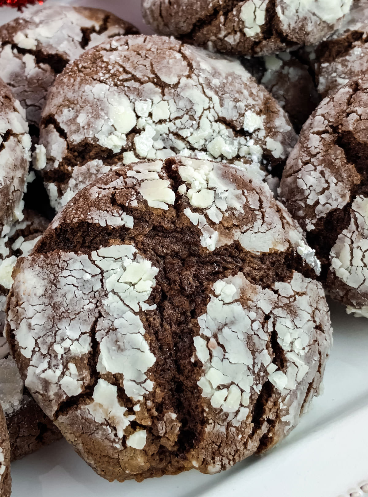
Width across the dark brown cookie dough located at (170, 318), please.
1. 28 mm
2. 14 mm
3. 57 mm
3.

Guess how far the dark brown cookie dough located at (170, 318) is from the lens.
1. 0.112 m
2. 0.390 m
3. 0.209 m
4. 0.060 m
1.

